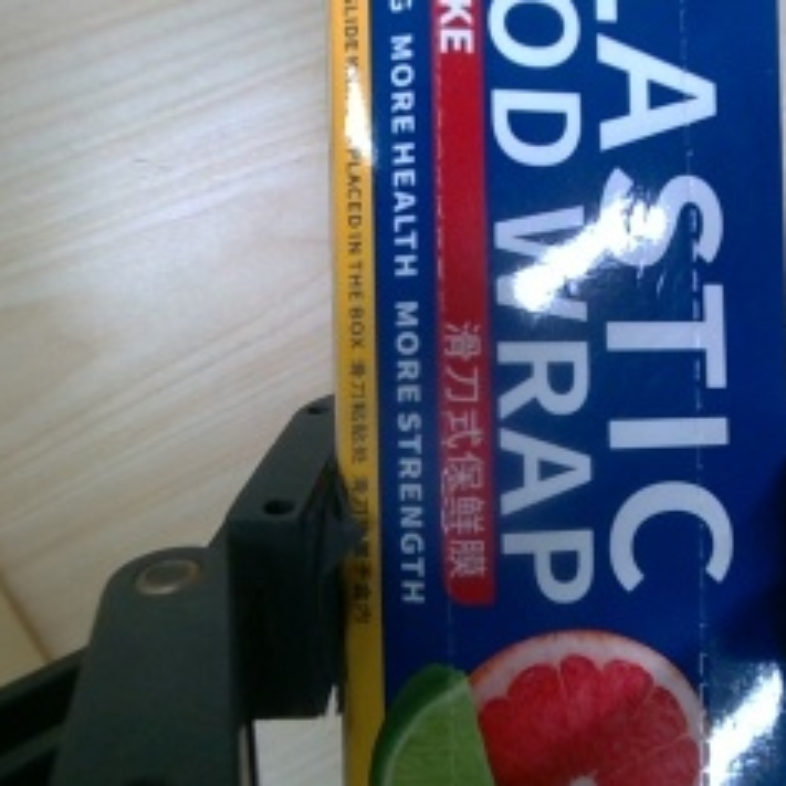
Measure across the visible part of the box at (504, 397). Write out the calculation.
Physical span: about 5.3 cm
Edge pixels: (339, 400), (784, 392)
Span in the image = sqrt((784 - 339)^2 + (400 - 392)^2) = 445 px
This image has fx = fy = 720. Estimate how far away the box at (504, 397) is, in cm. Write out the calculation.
Distance from the camera = focal length * physical span / span in the image = 720 * 5.3 / 445 = 8.6 cm
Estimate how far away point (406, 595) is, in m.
0.082
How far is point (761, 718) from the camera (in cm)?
8.4
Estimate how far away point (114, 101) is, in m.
0.207
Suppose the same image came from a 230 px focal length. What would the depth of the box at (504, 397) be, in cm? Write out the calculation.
Distance from the camera = focal length * physical span / span in the image = 230 * 5.3 / 445 = 2.7 cm
